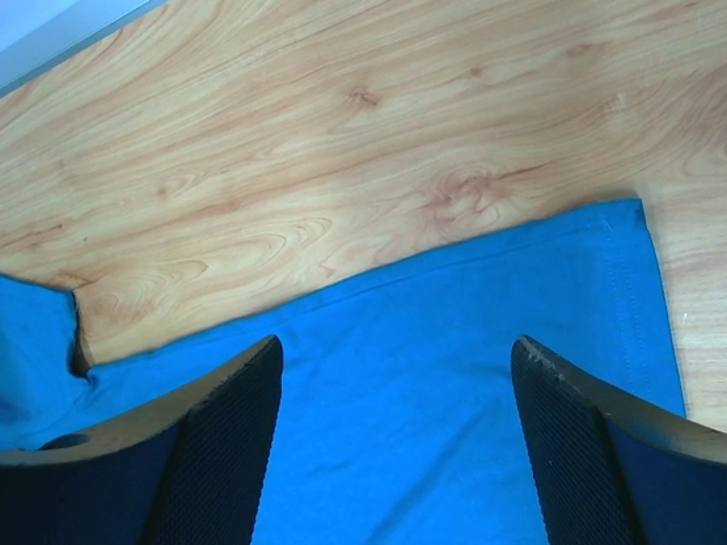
Question: how much distance between gripper fingers and the cloth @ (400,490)
I need it in cm.
Answer: ~18.0 cm.

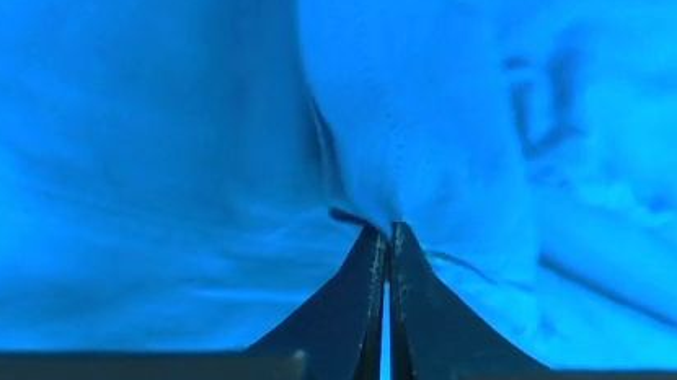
Question: how much distance between gripper fingers and the blue cloth @ (527,49)
I need it in cm.
Answer: ~6.6 cm.

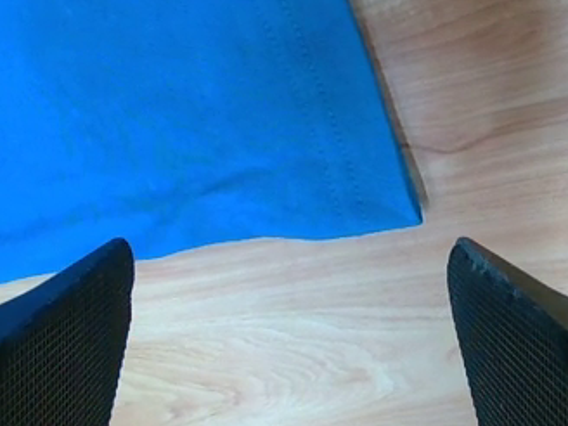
Question: how much distance between gripper fingers and the blue cloth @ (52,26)
I need it in cm.
Answer: ~9.3 cm.

